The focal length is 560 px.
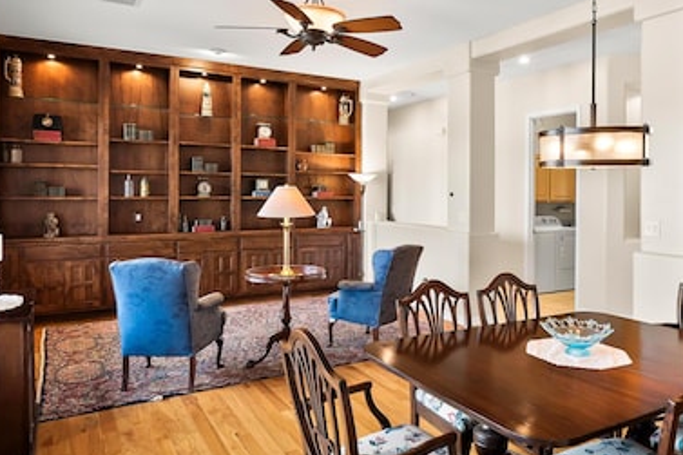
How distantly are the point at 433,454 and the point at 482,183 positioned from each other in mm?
3793

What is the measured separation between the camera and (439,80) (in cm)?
630

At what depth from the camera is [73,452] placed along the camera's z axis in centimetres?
314

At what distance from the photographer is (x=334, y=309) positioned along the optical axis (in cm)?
483

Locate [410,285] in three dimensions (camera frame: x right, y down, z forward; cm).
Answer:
(60, 49, 483)

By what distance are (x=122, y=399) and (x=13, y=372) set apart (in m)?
1.16

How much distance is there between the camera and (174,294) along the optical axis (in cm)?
376

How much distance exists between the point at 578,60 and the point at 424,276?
2984 mm

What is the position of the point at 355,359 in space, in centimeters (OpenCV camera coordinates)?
(13, 104, 457)

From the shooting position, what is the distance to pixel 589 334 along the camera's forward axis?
7.25 feet

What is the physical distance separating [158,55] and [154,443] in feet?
14.9

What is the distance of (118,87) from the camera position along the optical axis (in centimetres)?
641

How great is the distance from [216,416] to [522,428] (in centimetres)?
241

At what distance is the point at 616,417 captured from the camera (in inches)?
63.7

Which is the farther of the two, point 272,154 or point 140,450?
point 272,154

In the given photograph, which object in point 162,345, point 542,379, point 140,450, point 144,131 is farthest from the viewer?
point 144,131

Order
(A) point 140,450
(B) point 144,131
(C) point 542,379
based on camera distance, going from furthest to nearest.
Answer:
(B) point 144,131 → (A) point 140,450 → (C) point 542,379

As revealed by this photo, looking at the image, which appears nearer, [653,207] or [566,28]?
[653,207]

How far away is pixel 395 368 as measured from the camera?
6.92 feet

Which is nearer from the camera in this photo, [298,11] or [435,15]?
[298,11]

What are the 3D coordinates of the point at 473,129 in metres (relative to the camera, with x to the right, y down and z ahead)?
(1.30, -0.96, 5.32)

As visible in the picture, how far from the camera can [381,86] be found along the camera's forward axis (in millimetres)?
7095

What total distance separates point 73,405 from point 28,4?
10.4ft
